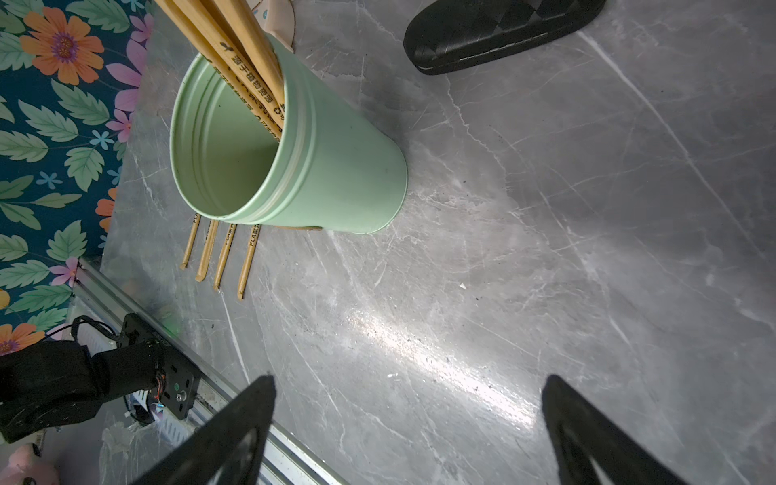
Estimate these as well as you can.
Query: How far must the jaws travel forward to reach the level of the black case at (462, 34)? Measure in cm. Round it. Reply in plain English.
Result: About 21 centimeters along the axis.
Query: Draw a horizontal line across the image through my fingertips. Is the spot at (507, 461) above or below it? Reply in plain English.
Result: The spot at (507, 461) appears below the fingertips in the image.
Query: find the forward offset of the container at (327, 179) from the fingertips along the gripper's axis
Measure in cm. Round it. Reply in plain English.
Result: It's 10 centimeters.
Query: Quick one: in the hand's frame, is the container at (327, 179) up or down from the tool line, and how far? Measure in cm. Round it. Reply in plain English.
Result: The TCP, moving up or down in gripper coordinates to center on the container at (327, 179), needs to go 4 centimeters up.
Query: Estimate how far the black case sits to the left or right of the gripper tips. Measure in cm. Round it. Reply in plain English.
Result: Something like 5 centimeters right.
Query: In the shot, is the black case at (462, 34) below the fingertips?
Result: No.
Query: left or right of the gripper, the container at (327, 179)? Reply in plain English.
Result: I'd say left.
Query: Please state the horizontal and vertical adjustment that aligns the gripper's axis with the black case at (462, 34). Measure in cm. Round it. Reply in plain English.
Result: It's 5 centimeters right and 13 centimeters up in the gripper's frame.
